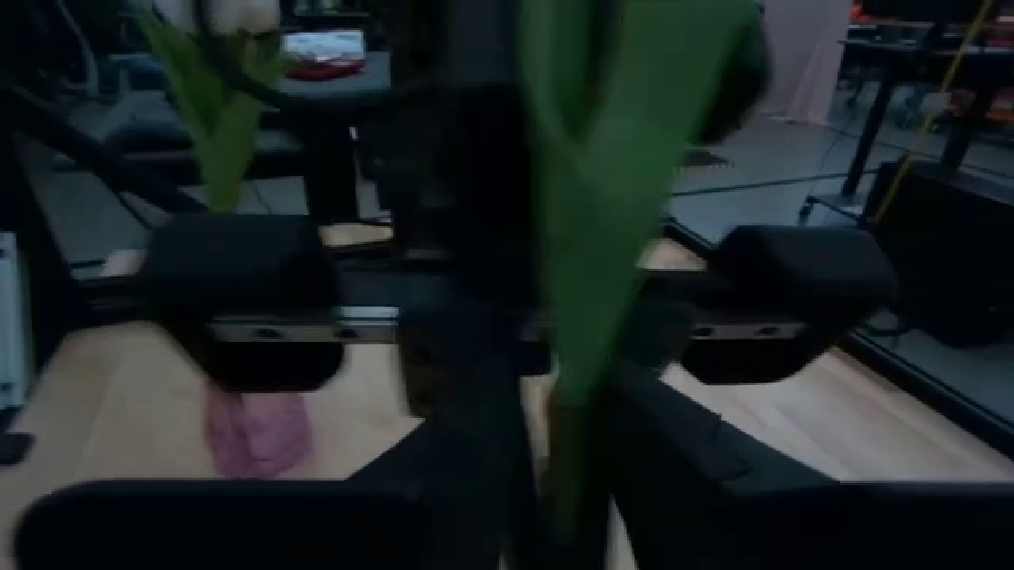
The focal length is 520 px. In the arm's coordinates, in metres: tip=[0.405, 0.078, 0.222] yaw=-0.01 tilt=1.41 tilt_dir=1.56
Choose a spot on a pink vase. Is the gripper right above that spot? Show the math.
Pink vase: pixel (259, 421)
Going straight down, the gripper lands at: (561, 374)
Offset right in the image ≈ -0.185 m
Offset up in the image ≈ 0.171 m (as if seen from straight overhead; perspective puts the point's pixel below the landing spot)
Image right, in the arm's axes = (cos(yaw), sin(yaw)) = (cos(-0.01), sin(-0.01)) = (1.000, -0.010)
Image up, in the arm's axes = (-sin(yaw), cos(yaw)) = (0.010, 1.000)
Move = offset right × image right + offset up × image up = -0.185 × (1.000, -0.010) + 0.171 × (0.010, 1.000) = (-0.183, 0.173) m
Goal = tip + move = (0.405, 0.078) + (-0.183, 0.173) = (0.222, 0.251) m
Distance to move = √((-0.183)² + 0.173²) = 0.252 m
Lined up (within 0.02 m)? 0.252 ≥ 0.02, so no
